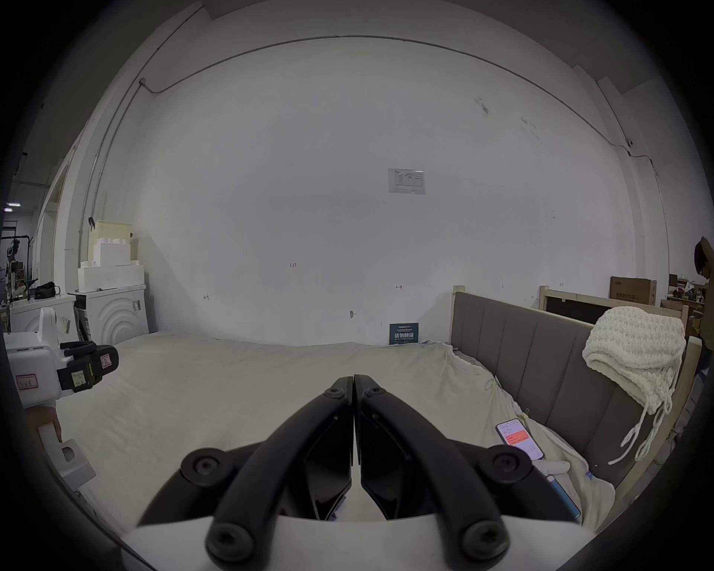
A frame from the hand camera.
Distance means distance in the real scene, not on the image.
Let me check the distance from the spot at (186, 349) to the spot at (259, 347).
439 mm

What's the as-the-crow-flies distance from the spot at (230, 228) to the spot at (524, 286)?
2045 mm

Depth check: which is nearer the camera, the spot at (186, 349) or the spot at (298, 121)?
the spot at (186, 349)

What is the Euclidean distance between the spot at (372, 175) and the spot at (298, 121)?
662 mm

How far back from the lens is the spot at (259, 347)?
1067 mm

